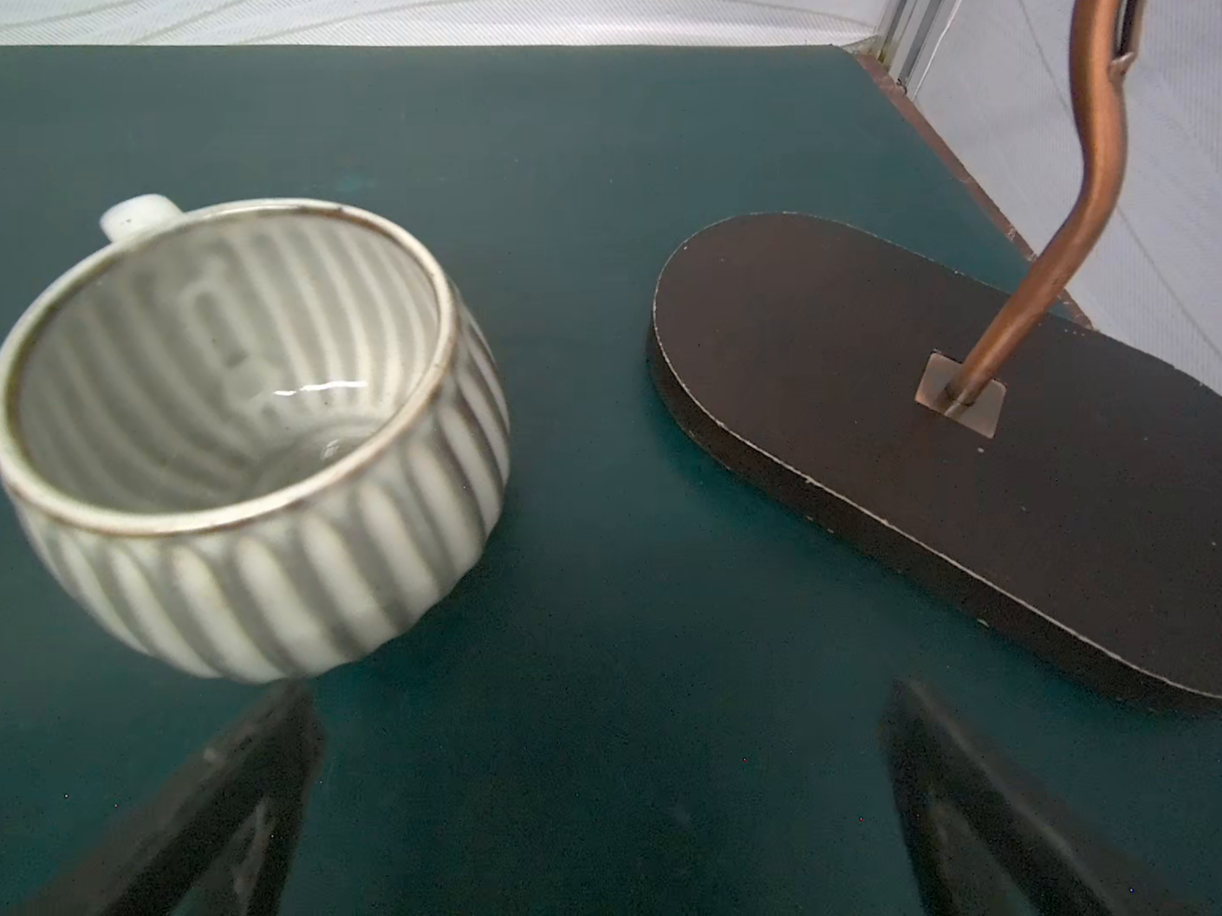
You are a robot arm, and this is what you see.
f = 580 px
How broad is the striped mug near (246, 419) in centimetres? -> 10.5 cm
